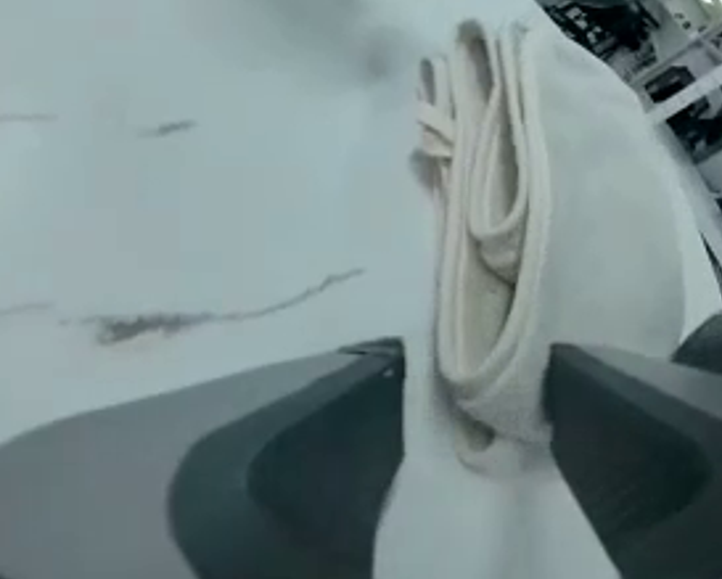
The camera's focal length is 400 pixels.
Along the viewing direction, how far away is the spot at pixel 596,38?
Its depth is about 78 inches.

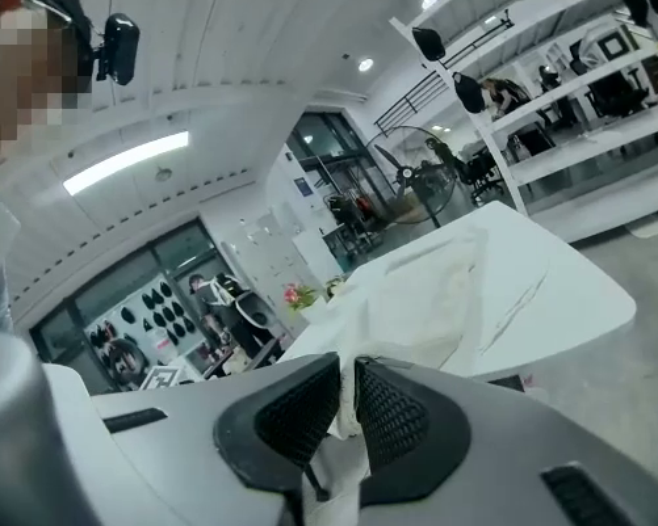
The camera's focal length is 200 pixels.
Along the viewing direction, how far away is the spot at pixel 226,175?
Its depth is about 123 inches.

